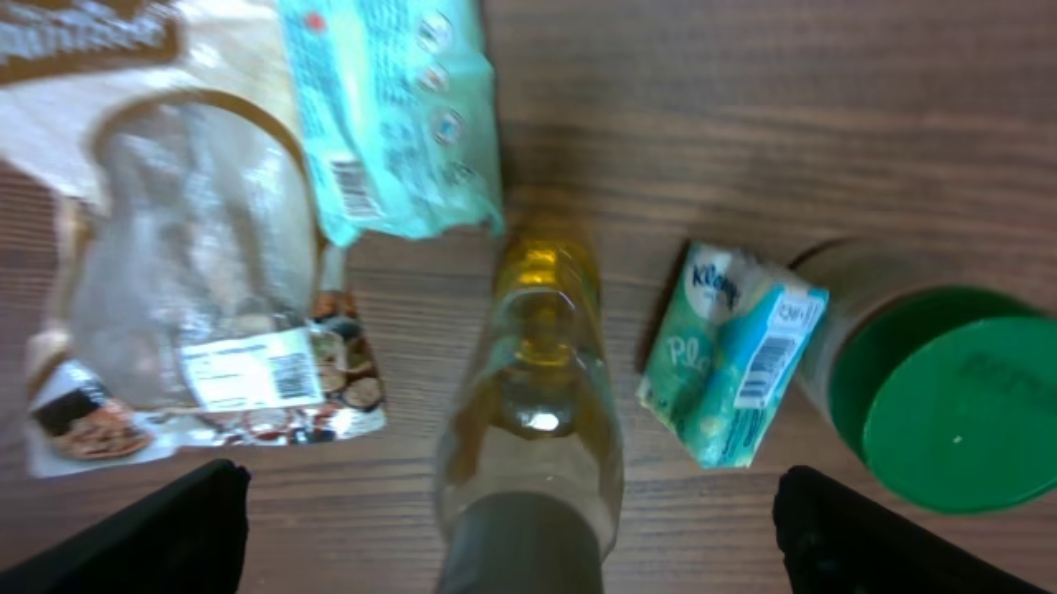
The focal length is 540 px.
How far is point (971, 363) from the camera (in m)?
0.146
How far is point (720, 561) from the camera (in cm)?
28.1
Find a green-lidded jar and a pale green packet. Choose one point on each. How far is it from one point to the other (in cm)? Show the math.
Green-lidded jar: pixel (927, 377), depth ≈ 14.8 cm
Pale green packet: pixel (390, 68), depth ≈ 18.5 cm
Gap across the image ≈ 18.8 cm
Depth gap = 18.5 - 14.8 = 3.7 cm
Total distance = √(gap across the image² + depth gap²) = √(18.8² + 3.7²) = 19.2 cm
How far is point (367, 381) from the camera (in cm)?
25.1
